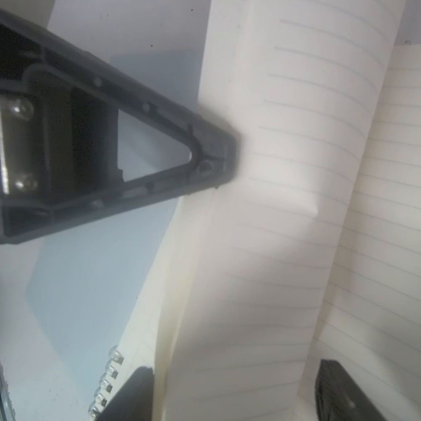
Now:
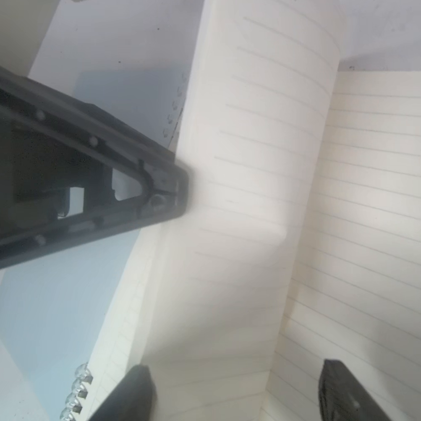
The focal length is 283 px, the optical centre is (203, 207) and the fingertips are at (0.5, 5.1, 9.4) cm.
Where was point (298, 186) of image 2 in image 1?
[345, 158]
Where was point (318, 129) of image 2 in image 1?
[370, 102]
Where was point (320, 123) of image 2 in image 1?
[372, 95]
